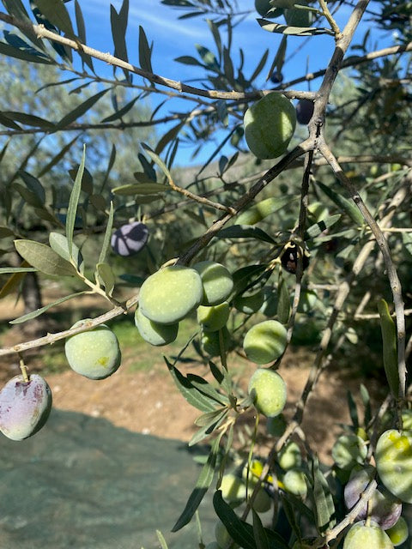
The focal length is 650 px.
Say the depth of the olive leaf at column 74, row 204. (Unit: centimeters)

22.8 centimetres

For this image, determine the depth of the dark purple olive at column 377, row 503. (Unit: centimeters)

25.6 centimetres

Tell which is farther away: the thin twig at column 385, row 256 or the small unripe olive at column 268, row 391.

The small unripe olive

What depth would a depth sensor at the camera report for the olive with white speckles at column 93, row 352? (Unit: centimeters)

23.1 centimetres

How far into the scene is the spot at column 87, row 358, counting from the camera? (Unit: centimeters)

23.2 centimetres

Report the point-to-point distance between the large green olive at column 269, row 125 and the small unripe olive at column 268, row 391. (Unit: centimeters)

10.6 centimetres

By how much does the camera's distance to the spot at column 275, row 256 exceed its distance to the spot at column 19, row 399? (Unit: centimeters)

7.3 centimetres

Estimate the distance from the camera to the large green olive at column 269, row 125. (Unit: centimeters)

25.0 centimetres

